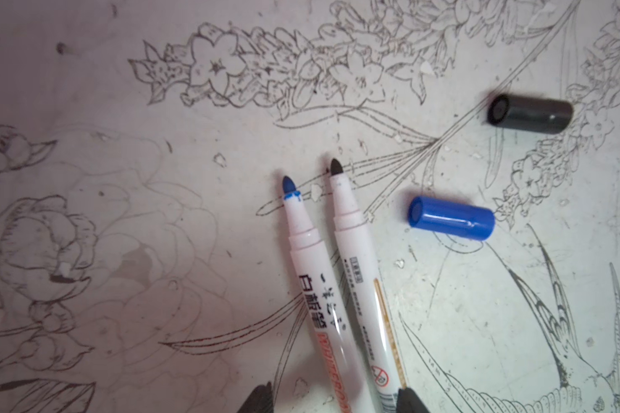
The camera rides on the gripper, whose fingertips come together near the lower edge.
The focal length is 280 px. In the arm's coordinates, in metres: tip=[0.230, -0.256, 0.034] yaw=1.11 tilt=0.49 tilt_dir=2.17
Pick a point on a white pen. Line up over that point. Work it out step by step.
White pen: pixel (308, 249)
Spot straight below the gripper: (316, 371)
Gap right in the image ≈ -0.005 m
Gap up in the image ≈ 0.049 m
Image right, in the arm's axes = (cos(yaw), sin(yaw)) = (cos(1.11), sin(1.11)) = (0.445, 0.896)
Image up, in the arm's axes = (-sin(yaw), cos(yaw)) = (-0.896, 0.445)
Move = gap right × image right + gap up × image up = -0.005 × (0.445, 0.896) + 0.049 × (-0.896, 0.445) = (-0.046, 0.017) m
Goal = tip + move = (0.230, -0.256) + (-0.046, 0.017) = (0.184, -0.239) m
Length of the move = √((-0.046)² + 0.017²) = 0.049 m
Lined up already (within 0.02 m)? 0.049 ≥ 0.02, so no
